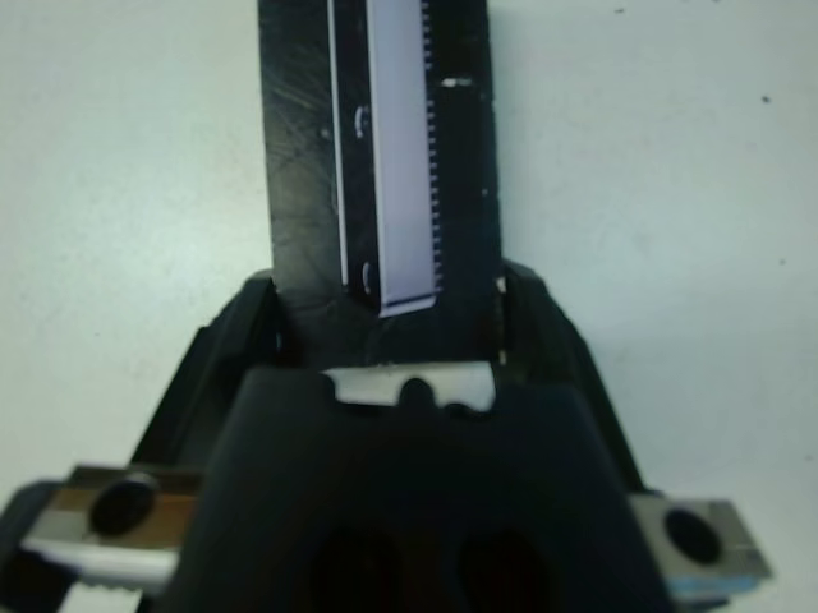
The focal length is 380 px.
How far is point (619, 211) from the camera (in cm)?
11.3
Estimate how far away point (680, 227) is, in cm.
11.4
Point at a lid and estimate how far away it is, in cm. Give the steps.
Pixel: (398, 153)
Edges: (267, 187), (497, 174)
Span in the image = sqrt((497 - 267)^2 + (187 - 174)^2) = 230 px
Actual span ≈ 5.8 cm
Depth = focal length * actual span / span in the image = 380 * 5.8 / 230 = 9.6 cm
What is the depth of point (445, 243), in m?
0.10
